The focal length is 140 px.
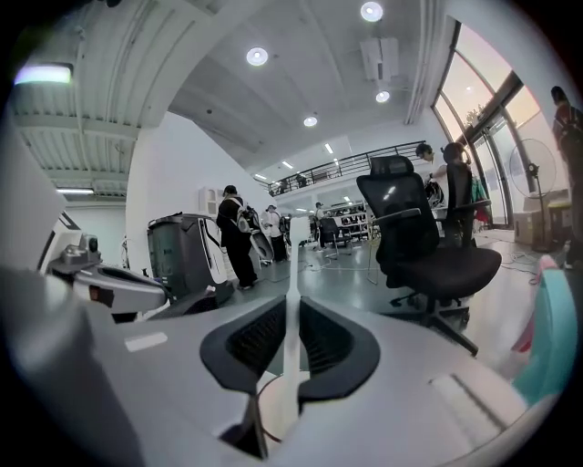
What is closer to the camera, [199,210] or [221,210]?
[221,210]

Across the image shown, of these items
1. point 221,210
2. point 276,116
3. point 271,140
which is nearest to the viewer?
point 221,210

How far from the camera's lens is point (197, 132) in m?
2.342

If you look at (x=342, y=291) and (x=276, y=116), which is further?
(x=276, y=116)

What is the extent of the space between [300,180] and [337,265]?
5010 mm

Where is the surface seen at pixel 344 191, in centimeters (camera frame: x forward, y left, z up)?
(557.5, -214.2, 168.1)

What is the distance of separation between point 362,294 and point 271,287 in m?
1.176

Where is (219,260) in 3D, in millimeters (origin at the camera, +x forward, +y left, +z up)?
(1437, 867, -345)

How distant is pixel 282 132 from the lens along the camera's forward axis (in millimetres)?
5544

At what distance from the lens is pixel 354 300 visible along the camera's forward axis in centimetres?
112.6

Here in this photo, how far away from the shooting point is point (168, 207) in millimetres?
1779

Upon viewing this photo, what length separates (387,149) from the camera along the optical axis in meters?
4.235

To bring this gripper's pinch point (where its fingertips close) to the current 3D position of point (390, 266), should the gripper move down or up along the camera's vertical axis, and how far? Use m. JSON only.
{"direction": "down", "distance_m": 0.106}

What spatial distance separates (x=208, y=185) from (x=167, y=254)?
6.743 feet

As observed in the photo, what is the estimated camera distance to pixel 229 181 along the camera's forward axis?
10.088ft

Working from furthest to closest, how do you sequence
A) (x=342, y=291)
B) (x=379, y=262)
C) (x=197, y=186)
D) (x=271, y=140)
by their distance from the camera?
1. (x=271, y=140)
2. (x=197, y=186)
3. (x=342, y=291)
4. (x=379, y=262)

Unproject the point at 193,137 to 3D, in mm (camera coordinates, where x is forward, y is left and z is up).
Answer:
(2255, 2213, 2034)

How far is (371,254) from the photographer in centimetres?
269.1

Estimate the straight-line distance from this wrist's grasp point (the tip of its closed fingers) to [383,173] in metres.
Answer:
0.985

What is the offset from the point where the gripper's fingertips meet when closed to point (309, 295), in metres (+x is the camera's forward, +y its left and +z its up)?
(1.329, -0.167, -0.666)

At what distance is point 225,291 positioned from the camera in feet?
4.665

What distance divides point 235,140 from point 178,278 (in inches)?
274.72

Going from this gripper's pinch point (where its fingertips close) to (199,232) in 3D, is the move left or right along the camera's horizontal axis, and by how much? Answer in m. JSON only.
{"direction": "left", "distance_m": 0.978}

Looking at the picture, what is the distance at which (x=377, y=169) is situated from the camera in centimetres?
77.6

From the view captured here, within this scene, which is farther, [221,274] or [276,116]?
[276,116]

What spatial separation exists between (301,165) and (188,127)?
19.412ft

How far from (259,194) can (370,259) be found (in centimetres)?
343.9
